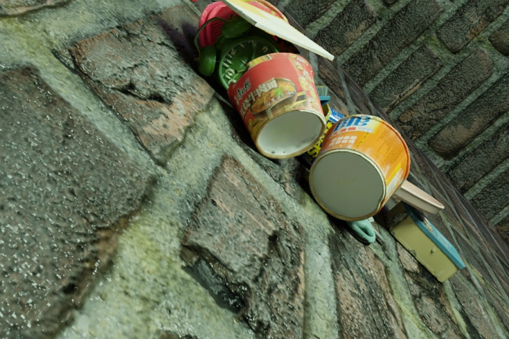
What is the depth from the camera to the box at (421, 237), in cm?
127.1
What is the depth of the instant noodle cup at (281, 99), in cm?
95.0
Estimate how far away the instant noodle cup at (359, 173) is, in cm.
99.1
